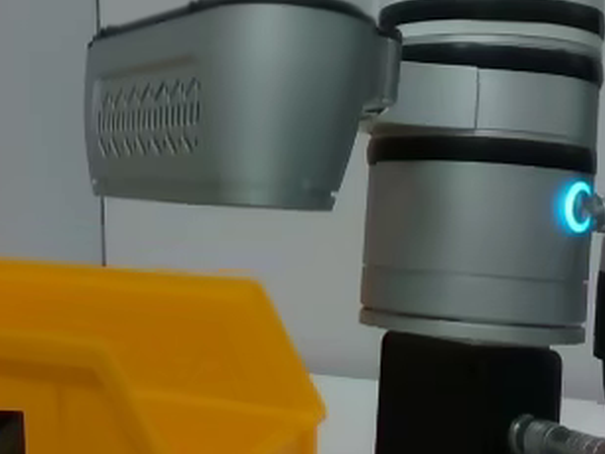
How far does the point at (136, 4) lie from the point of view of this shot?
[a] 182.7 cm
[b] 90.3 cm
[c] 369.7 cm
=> b
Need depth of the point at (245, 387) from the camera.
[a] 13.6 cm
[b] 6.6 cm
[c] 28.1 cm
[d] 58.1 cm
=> d
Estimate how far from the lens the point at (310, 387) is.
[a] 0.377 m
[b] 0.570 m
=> b
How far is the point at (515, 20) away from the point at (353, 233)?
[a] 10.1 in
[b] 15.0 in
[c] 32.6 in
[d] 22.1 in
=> d
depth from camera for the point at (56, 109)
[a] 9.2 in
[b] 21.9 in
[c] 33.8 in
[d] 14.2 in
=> c
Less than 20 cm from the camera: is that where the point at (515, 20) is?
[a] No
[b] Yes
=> a
